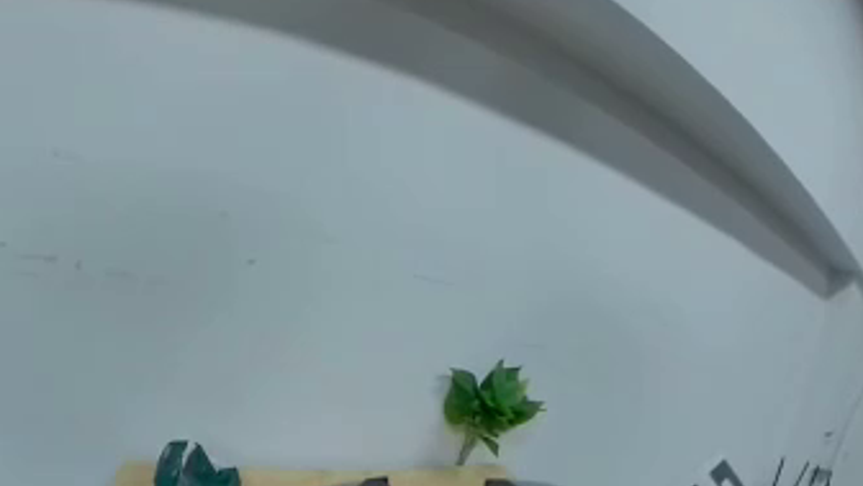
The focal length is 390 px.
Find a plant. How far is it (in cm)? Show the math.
Position in the image: (491, 407)
Endpoints: (448, 419), (528, 397)
Apparent size = √((528 − 448)² + (419 − 397)²) = 83 px
Actual size ≈ 14.6 cm
Distance from the camera = focal length × actual size ÷ apparent size = 390 × 14.6 ÷ 83 = 68.6 cm
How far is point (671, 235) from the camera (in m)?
0.806
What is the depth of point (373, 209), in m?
0.537
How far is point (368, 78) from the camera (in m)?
0.501
